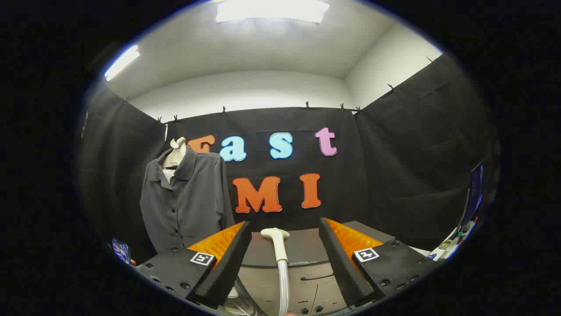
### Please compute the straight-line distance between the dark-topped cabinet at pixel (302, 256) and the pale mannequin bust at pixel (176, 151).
roughly 68.4 cm

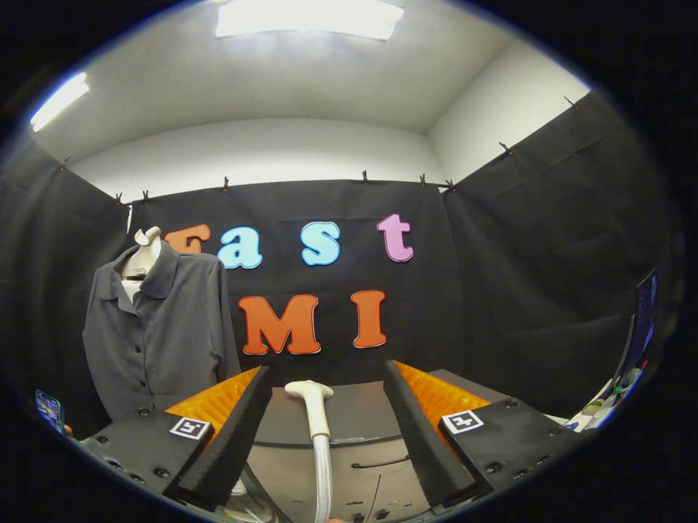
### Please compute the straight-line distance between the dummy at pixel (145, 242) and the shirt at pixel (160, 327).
roughly 25.5 cm

